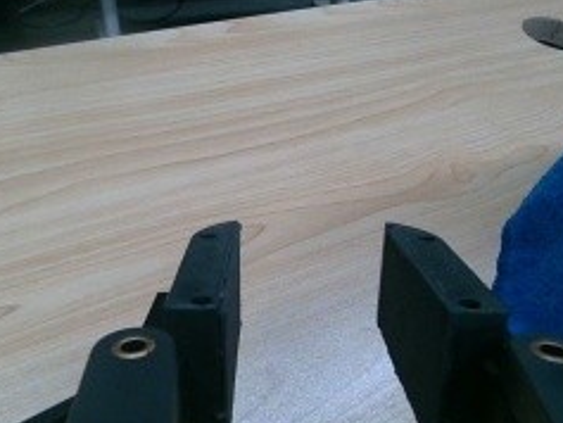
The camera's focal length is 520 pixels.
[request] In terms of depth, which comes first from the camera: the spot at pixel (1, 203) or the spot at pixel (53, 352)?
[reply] spot at pixel (53, 352)
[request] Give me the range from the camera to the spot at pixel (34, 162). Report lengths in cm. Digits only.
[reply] 23
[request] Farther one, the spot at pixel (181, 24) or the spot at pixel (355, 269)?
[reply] spot at pixel (181, 24)
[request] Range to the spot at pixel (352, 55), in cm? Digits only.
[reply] 33
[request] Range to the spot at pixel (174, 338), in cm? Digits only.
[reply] 7
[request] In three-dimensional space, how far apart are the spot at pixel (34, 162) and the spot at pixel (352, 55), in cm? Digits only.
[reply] 20
